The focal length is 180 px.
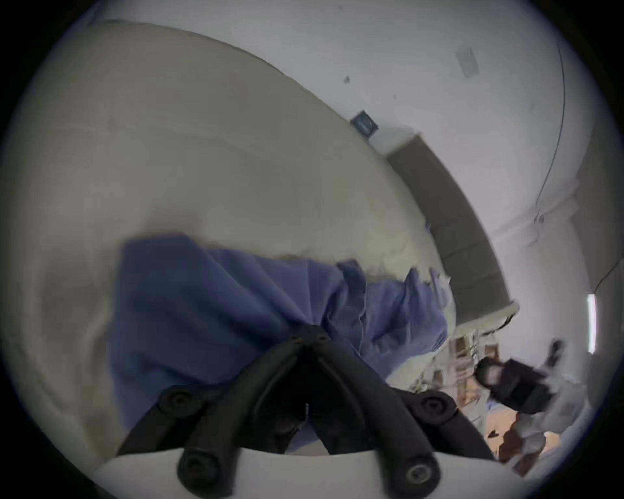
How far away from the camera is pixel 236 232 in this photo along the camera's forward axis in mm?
134

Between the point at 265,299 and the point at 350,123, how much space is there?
1.07m

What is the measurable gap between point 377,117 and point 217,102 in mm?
1084

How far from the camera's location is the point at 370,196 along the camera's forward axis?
411 millimetres

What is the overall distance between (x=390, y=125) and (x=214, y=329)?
1333mm

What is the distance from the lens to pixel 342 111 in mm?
852

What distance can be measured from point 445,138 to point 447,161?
0.857ft

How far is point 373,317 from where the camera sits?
17.8cm

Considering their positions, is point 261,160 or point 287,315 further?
point 261,160

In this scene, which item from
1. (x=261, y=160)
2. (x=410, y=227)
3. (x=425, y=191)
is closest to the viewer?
(x=261, y=160)

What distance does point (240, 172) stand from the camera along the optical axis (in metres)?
0.16

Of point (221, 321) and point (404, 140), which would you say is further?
point (404, 140)

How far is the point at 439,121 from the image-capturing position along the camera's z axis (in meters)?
0.87

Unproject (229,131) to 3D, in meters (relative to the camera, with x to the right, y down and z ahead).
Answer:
(-0.096, -0.137, 0.171)

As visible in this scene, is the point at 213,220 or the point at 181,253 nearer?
the point at 181,253

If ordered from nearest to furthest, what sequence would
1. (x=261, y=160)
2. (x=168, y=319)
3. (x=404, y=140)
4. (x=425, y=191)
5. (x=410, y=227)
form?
1. (x=168, y=319)
2. (x=261, y=160)
3. (x=410, y=227)
4. (x=425, y=191)
5. (x=404, y=140)

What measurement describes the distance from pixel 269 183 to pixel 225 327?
0.473ft

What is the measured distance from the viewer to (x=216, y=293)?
0.10m

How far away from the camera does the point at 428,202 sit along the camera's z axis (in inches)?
32.43

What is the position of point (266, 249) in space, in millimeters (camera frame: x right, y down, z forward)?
(-38, 0, 147)

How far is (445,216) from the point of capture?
0.75 meters

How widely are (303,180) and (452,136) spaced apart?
1.55m

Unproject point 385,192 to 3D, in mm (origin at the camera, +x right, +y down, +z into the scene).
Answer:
(239, -188, 550)
